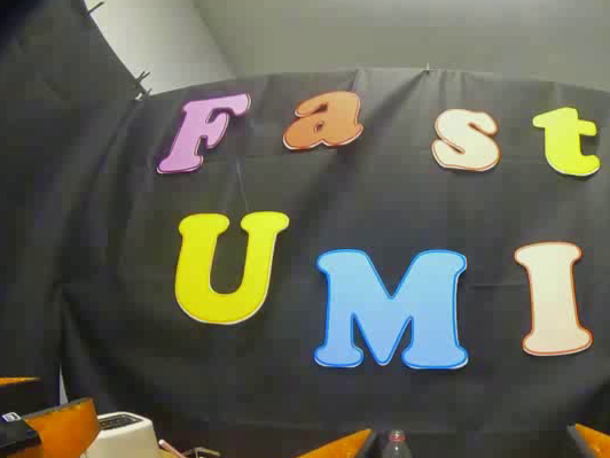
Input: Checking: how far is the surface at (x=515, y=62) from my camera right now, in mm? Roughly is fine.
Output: 2158
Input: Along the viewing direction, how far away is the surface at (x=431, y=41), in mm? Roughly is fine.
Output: 2281
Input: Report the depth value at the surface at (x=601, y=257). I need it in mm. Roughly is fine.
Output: 637
